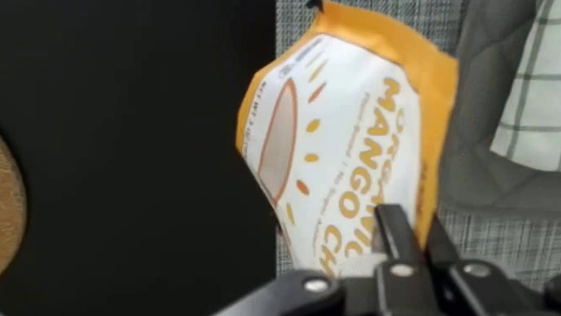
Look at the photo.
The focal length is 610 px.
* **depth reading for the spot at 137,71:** 394 mm
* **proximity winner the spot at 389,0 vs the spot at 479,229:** the spot at 389,0
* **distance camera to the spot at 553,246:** 489 mm
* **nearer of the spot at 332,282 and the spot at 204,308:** the spot at 332,282
